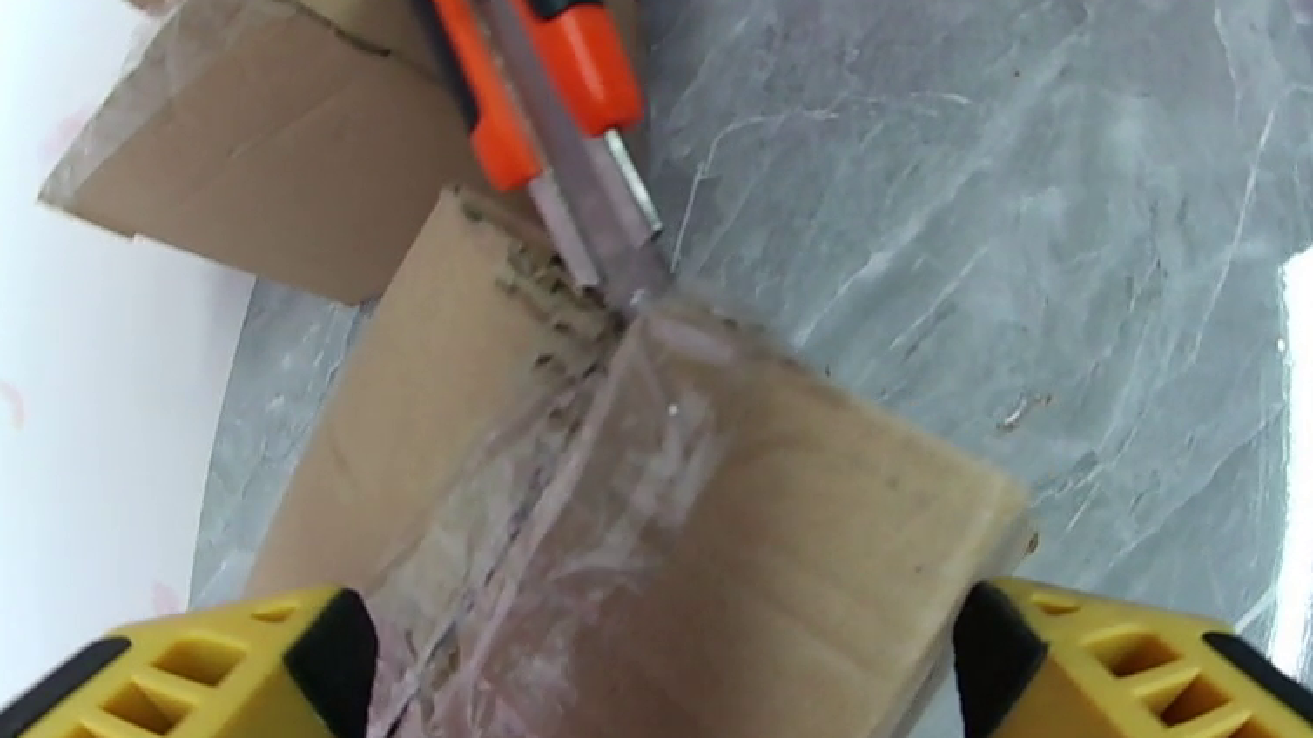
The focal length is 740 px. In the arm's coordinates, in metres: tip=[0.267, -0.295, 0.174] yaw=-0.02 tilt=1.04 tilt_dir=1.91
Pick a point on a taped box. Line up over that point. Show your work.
Taped box: pixel (765, 625)
Where the gripper would land: (716, 625)
Error right in the image ≈ 0.008 m
Error up in the image ≈ 0.000 m
Image right, in the arm's axes = (cos(yaw), sin(yaw)) = (cos(-0.02), sin(-0.02)) = (1.000, -0.020)
Image up, in the arm's axes = (-sin(yaw), cos(yaw)) = (0.020, 1.000)
Move = error right * image right + error up * image up = 0.008 * (1.000, -0.020) + 0.000 * (0.020, 1.000) = (0.008, 0.000) m
Target = tip + move = (0.267, -0.295) + (0.008, 0.000) = (0.275, -0.295) m
Distance to move = sqrt(0.008^2 + 0.000^2) = 0.008 m
Lined up already (within 0.02 m)? 0.008 < 0.02, so yes
